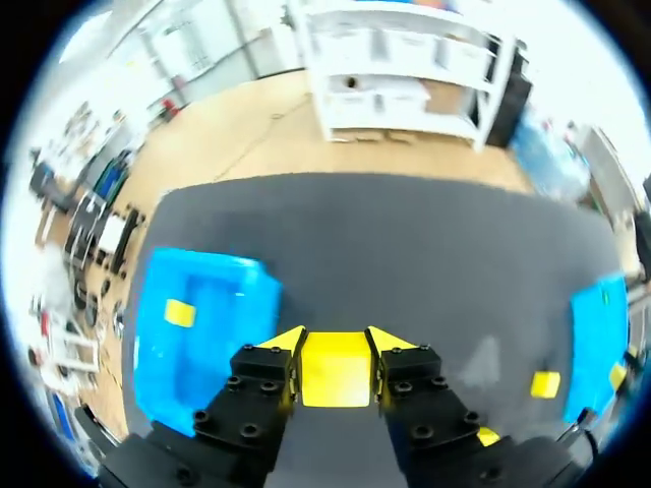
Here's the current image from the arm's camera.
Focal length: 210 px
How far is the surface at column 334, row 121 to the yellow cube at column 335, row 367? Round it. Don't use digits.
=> fifty-seven inches
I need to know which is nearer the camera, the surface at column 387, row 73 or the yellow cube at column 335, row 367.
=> the yellow cube at column 335, row 367
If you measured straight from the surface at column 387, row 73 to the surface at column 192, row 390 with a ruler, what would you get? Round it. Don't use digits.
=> fifty-four inches
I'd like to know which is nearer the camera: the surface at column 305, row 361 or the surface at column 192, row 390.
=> the surface at column 305, row 361
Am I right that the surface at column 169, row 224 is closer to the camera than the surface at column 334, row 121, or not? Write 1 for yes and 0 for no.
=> 1
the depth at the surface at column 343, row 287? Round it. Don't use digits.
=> nine inches
